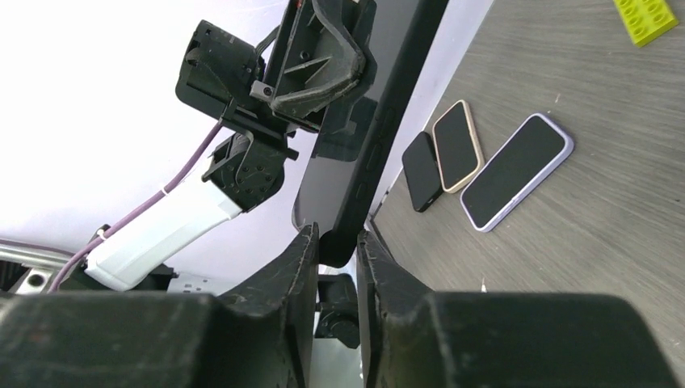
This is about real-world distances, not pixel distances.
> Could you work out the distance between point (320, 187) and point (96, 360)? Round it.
About 15 centimeters.
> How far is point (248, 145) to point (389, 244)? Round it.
Looks like 39 centimeters.
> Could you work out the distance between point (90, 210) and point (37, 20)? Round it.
Approximately 34 centimeters.
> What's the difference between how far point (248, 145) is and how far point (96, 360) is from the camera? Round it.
30 centimeters behind.
